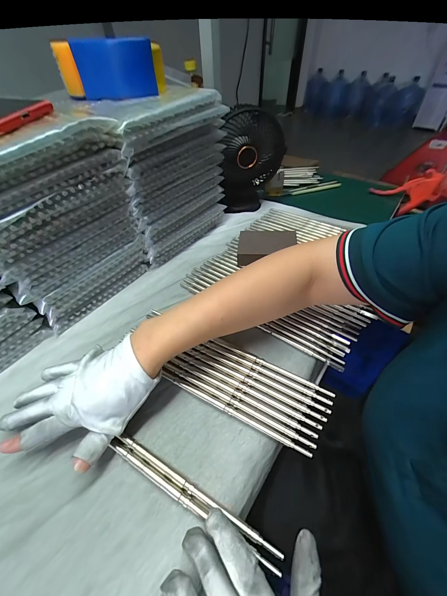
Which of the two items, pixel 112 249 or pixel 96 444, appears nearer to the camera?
pixel 96 444

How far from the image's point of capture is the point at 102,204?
0.357 m

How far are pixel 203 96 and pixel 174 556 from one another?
51.8 cm

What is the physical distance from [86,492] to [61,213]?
29.5cm

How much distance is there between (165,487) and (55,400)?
0.139 meters

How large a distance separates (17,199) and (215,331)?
0.805ft

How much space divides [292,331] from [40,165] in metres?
0.348

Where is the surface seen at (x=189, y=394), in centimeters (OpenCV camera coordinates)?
(-3.8, 11.1, 30.2)

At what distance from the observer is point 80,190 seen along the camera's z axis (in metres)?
0.312

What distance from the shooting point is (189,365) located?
32.3 centimetres

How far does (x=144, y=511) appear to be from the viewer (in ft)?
0.759

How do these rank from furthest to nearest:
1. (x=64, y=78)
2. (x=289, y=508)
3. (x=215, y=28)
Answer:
(x=215, y=28)
(x=64, y=78)
(x=289, y=508)

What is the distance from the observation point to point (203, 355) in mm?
332

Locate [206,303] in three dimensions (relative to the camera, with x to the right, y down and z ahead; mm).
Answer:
(-18, 6, 271)

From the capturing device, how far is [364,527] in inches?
10.98

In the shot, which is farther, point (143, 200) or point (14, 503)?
point (143, 200)

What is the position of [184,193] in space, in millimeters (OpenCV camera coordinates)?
(-65, -172, 434)

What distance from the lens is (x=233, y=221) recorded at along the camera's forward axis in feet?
1.783

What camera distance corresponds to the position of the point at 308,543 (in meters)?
0.200

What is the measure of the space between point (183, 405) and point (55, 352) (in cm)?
19.8

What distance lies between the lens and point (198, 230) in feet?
1.671

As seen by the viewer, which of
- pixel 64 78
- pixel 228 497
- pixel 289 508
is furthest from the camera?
pixel 64 78

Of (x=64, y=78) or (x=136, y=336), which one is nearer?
(x=136, y=336)
